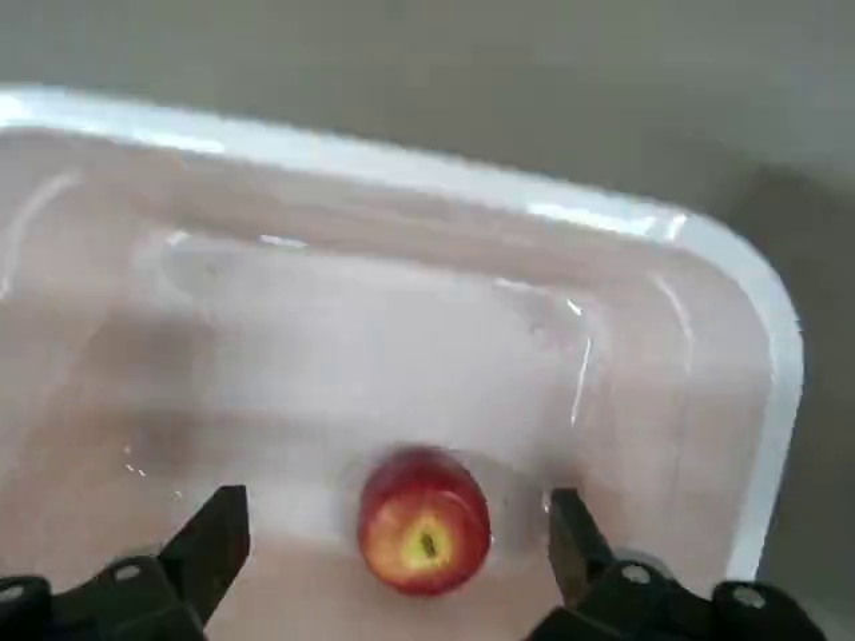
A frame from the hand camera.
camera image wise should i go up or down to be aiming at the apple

down

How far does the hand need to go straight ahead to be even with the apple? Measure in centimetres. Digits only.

9.8

